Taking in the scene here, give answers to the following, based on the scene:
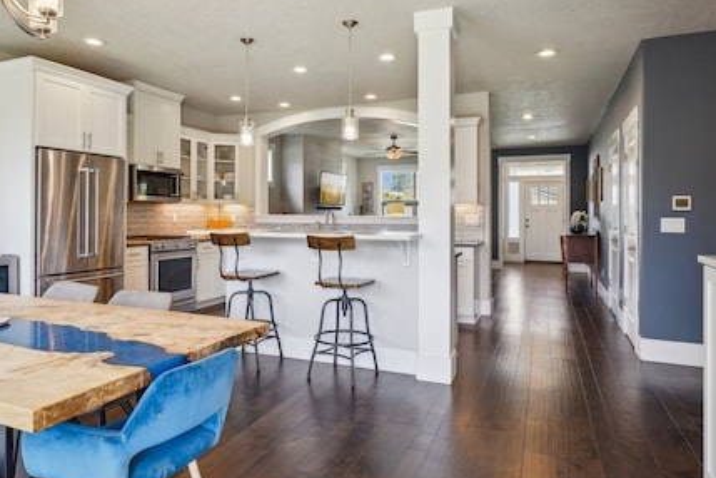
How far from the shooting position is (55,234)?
13.6ft

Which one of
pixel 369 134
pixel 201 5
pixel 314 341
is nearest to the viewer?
pixel 201 5

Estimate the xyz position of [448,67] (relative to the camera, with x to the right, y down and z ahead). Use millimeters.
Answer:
(642, -1236, 3515)

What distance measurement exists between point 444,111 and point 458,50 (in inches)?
48.9

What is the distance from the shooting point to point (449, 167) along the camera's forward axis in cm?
359

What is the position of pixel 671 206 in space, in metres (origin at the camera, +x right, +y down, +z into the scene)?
(2.57, -0.28, 4.18)

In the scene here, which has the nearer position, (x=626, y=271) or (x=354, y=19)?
(x=354, y=19)

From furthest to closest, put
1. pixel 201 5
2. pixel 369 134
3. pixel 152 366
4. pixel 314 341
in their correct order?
1. pixel 369 134
2. pixel 314 341
3. pixel 201 5
4. pixel 152 366

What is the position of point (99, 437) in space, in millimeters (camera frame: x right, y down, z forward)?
(-716, 542, 1366)

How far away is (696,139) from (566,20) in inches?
57.6

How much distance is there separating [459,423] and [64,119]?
406cm

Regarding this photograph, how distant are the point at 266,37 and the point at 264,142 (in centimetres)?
304

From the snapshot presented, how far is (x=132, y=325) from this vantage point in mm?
1940

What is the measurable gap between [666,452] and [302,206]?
6.96m

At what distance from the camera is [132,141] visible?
5255 mm

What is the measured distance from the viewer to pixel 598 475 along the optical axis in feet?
7.84

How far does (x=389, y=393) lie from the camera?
3.40 m

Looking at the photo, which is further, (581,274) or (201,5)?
(581,274)

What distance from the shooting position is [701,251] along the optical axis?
4146mm

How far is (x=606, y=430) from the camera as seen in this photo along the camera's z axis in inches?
114

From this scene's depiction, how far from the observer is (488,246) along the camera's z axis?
6284 mm

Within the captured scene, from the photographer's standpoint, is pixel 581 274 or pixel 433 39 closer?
pixel 433 39

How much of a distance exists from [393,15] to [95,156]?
3035 millimetres
